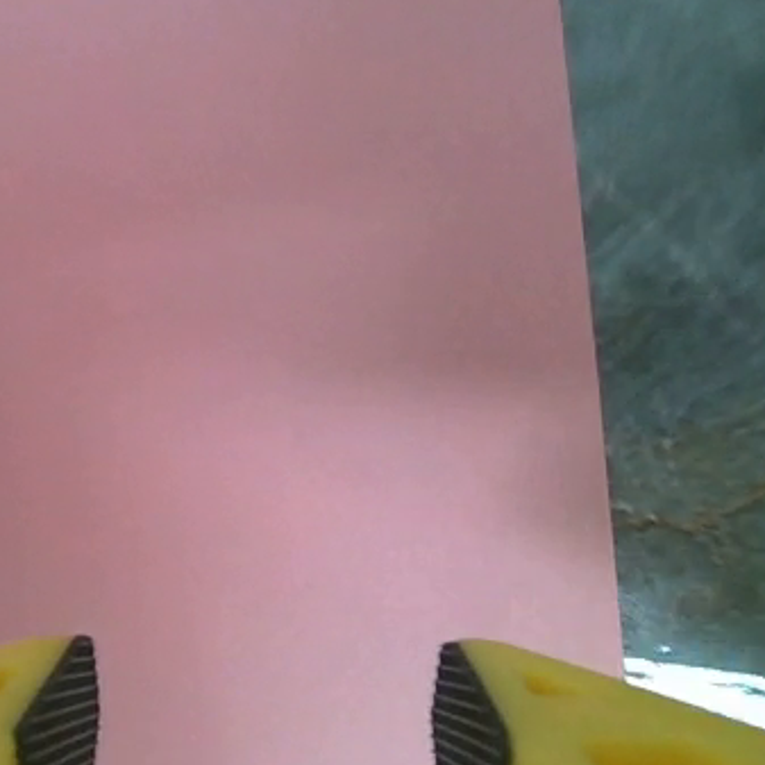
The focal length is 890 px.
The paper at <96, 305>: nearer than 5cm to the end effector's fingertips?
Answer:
No.
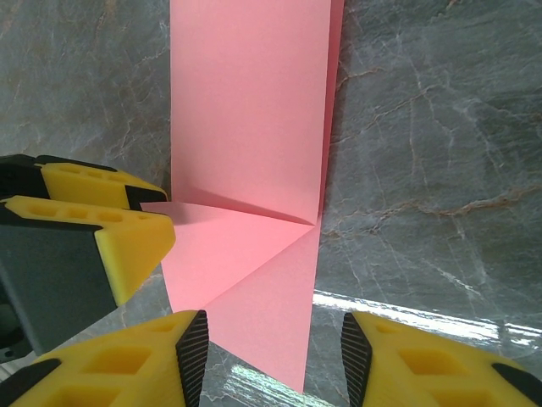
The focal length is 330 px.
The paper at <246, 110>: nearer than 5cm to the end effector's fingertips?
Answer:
No.
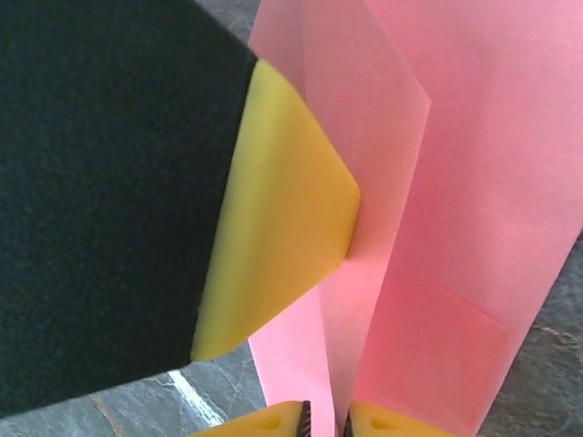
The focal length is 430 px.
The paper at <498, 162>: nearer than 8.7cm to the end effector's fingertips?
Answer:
Yes.
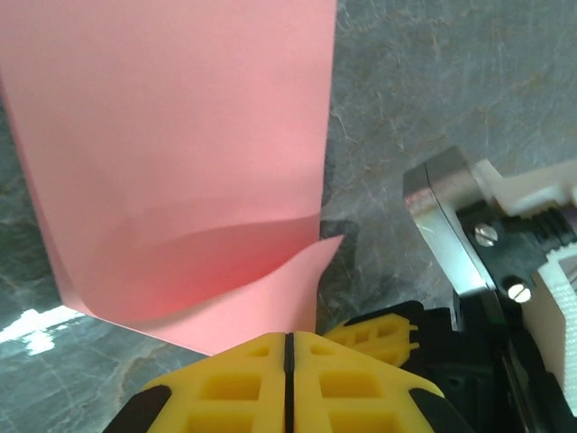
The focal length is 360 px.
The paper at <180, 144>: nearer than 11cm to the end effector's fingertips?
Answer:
Yes.
